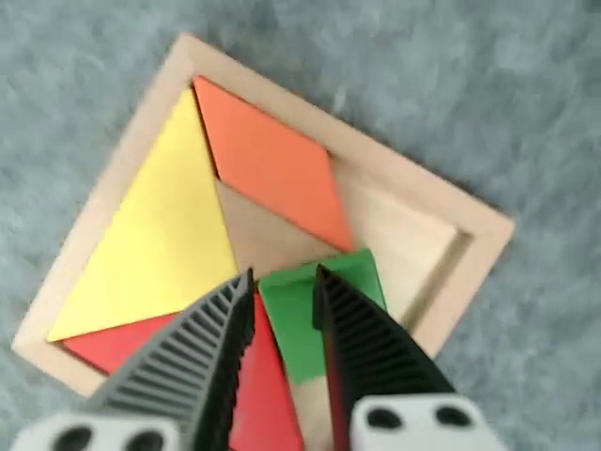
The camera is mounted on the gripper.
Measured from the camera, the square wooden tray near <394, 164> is 13.5 centimeters away.
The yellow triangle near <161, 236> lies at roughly 14.1 centimeters from the camera.
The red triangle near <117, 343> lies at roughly 14.5 centimeters from the camera.
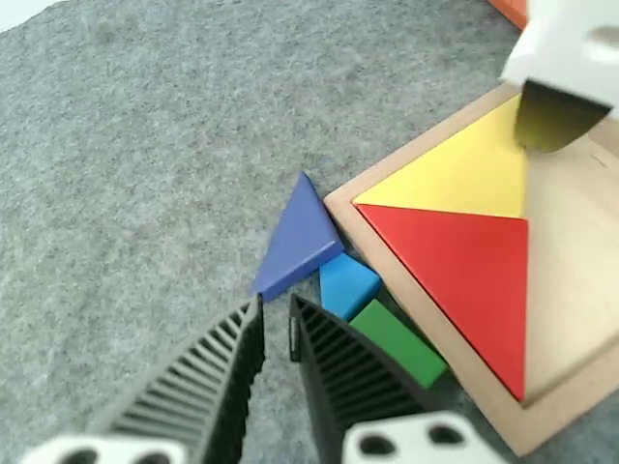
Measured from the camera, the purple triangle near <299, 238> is 18.7 centimeters away.
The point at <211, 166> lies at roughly 23.7 centimeters from the camera.
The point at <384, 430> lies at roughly 7.3 centimeters from the camera.
